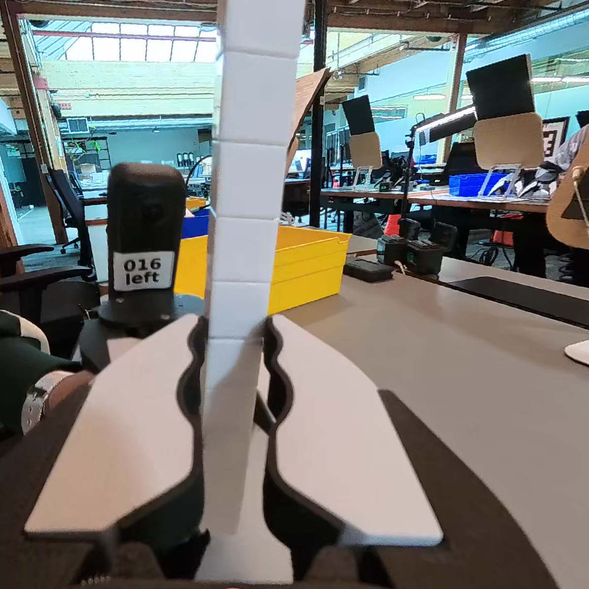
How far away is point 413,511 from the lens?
2.66 inches

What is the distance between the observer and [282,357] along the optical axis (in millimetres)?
106

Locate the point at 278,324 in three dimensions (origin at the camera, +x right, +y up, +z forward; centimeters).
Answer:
(-0.7, -1.1, 12.2)

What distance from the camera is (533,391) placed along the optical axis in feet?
1.365

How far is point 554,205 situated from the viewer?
0.511m

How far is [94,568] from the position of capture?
0.053 m

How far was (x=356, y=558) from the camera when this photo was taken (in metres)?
0.061

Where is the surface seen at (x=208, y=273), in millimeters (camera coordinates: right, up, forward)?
(-29, 5, 127)

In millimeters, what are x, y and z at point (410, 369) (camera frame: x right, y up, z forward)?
(122, -90, 456)

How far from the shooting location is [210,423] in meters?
0.137

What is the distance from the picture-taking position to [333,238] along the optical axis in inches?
26.34

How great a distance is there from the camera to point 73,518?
0.056m
